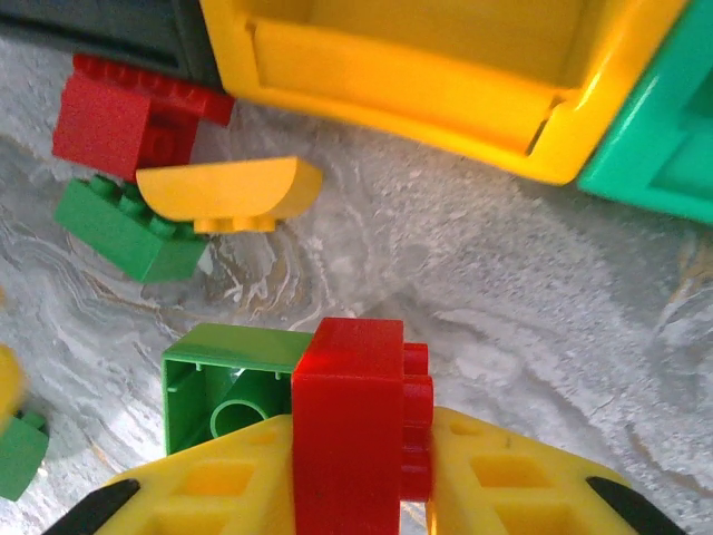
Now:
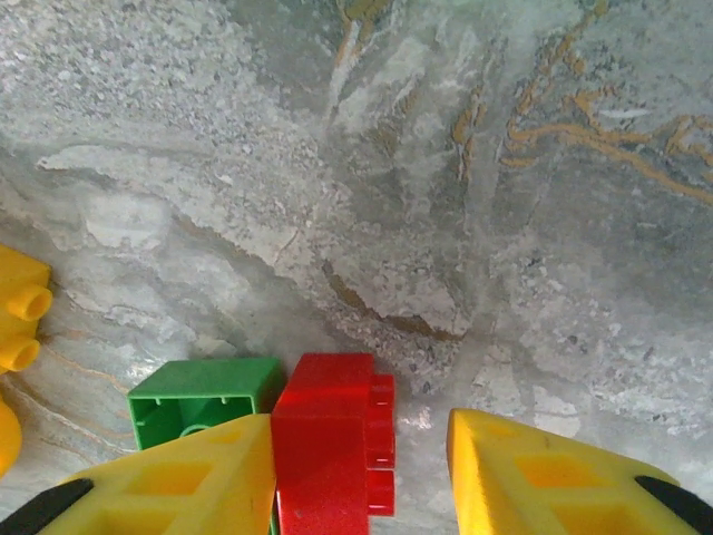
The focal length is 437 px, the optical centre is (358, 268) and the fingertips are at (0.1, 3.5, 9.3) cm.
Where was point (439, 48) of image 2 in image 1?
out of view
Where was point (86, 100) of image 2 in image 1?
[483, 284]
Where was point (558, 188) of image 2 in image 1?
out of view
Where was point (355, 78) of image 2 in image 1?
[681, 312]
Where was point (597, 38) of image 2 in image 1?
out of view
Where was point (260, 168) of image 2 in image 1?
[597, 352]
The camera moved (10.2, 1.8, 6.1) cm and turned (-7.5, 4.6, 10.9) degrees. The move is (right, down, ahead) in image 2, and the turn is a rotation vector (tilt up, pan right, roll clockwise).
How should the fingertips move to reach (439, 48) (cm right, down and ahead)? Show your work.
In image 1: out of view, so can't triangulate
Depth ≈ 9.8 cm
Right of the camera = (x - centre x) × depth / focal length = (439 - 358) × 9.8 / 437 = 1.8 cm
Down from the camera = (y - centre y) × depth / focal length = (48 - 268) × 9.8 / 437 = -4.9 cm
Offset = (right, down, depth) - fingertips = (1.8, -4.9, 9.8) - (0.1, 3.5, 9.3) = (1.7, -8.4, 0.5) cm
Would closing now pinch that exact spot? no
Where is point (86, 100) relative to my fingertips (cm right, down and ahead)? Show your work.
In image 1: (483, 284)
Lens distortion: small
Corrected for the turn = (483, 284) rotated by (7.5, -4.6, -10.9) degrees = (442, 207)
Parallax in x = 442 - 86 = 356 px
Pixels from centre = 442 - 358 = 84 px
Depth = (focal length × move right - pixels from centre × move ahead) / parallax = (437 × 10.2 - 84 × 6.1) / 356 = (4457.4 - 512.4) / 356 = 3945 / 356 = 11.1 cm
Right of the camera = (x - centre x) × depth / focal length = (86 - 358) × 11.1 / 437 = -6.9 cm
Down from the camera = (y - centre y) × depth / focal length = (100 - 268) × 11.1 / 437 = -4.3 cm
Offset = (right, down, depth) - fingertips = (-6.9, -4.3, 11.1) - (0.1, 3.5, 9.3) = (-7.0, -7.8, 1.8) cm
Would closing now pinch that exact spot? no
